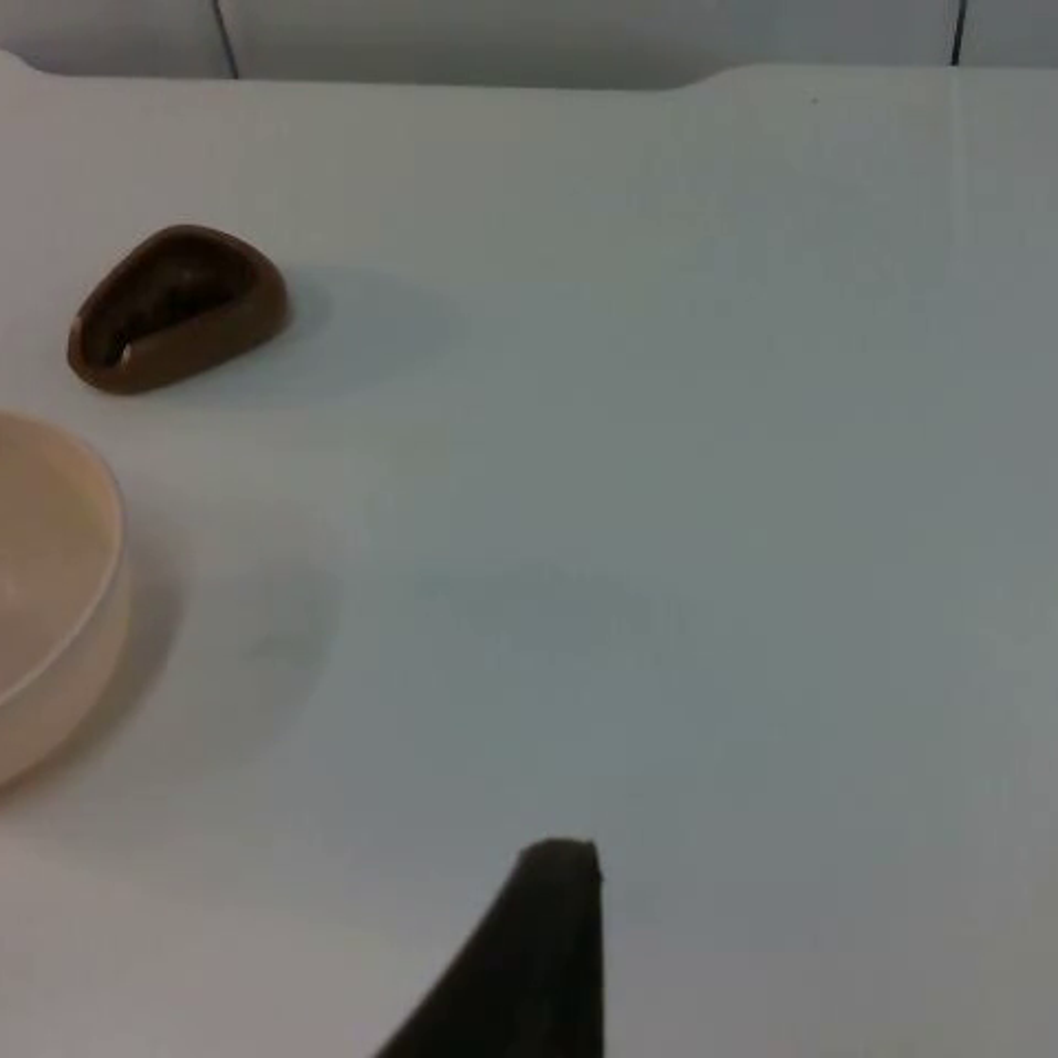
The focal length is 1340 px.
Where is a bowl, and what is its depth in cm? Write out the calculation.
Position in the image: (40, 567)
Edges: (42, 424), (42, 759)
Apparent size = 759 - 424 = 335 px
True size: about 11.8 cm
Depth = focal length * true size / apparent size = 1340 * 11.8 / 335 = 47.2 cm
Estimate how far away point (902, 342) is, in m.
0.575
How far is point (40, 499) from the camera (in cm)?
48.4
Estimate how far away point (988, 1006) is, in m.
0.388
